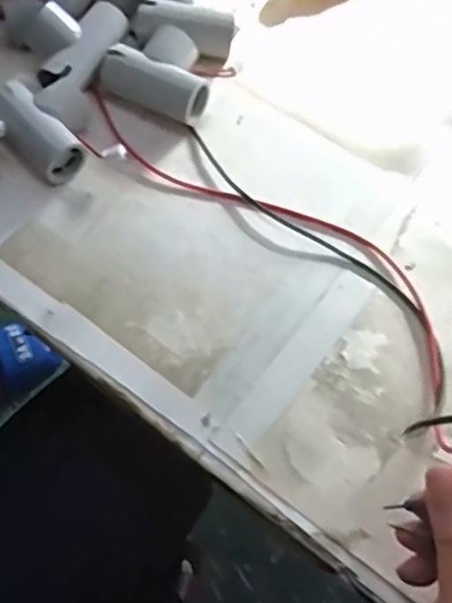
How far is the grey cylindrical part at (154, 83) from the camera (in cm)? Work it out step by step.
Opposite edges: (101, 62), (206, 106)
Real size: about 8.1 cm
Size in the image = sqrt((206 - 101)^2 + (106 - 62)^2) = 114 px
Focal length: about 660 px
Distance = focal length * real size / size in the image = 660 * 8.1 / 114 = 46.9 cm
